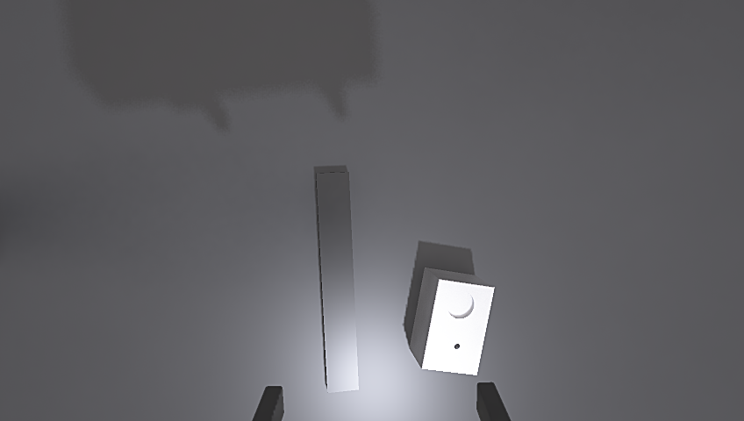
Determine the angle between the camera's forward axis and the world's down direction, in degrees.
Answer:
10°
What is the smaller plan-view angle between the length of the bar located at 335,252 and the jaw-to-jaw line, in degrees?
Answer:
89°
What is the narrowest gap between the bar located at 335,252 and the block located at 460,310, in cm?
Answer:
4 cm
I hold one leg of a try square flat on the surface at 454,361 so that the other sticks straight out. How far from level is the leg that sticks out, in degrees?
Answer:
90°
